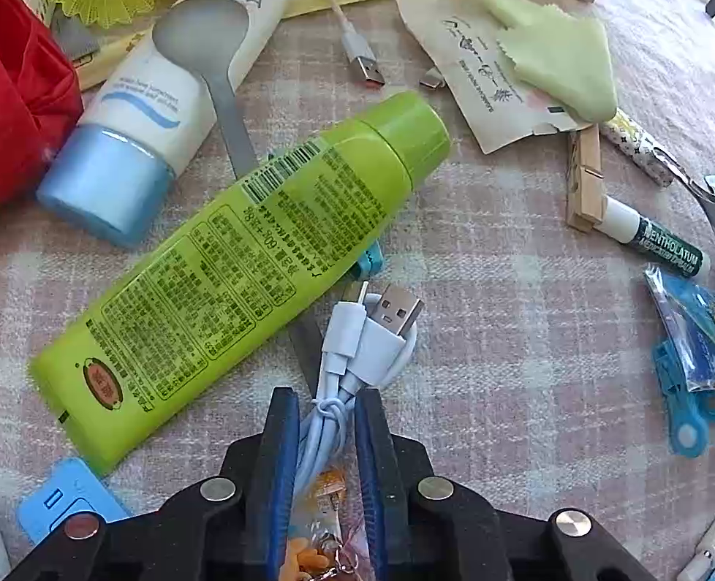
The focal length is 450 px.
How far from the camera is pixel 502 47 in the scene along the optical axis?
174mm

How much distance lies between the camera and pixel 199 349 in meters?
0.12

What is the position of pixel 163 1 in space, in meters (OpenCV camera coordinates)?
(-0.095, -0.146, 0.176)

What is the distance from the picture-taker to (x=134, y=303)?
0.378 ft

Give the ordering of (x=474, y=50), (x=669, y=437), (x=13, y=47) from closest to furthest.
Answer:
1. (x=13, y=47)
2. (x=669, y=437)
3. (x=474, y=50)

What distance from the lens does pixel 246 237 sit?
12.1cm

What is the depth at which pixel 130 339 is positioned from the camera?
4.49 inches

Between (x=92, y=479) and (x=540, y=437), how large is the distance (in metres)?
0.14

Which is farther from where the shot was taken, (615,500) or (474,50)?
(474,50)

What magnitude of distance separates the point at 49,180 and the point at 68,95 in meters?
0.04

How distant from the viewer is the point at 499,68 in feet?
0.57

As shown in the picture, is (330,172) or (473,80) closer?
(330,172)

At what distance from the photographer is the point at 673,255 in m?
0.16

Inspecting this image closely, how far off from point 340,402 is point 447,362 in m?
0.04

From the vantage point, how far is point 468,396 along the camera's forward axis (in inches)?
5.48

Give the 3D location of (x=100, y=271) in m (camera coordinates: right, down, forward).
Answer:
(-0.085, -0.006, 0.132)

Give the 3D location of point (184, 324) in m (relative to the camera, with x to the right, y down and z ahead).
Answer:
(-0.048, 0.009, 0.118)

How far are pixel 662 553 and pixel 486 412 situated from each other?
11.1cm

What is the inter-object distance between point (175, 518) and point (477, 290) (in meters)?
0.12

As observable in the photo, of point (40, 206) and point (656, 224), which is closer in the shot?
point (40, 206)

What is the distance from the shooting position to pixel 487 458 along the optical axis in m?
0.13

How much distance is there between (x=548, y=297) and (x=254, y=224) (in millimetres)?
107

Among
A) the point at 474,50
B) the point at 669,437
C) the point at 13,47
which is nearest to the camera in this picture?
the point at 13,47
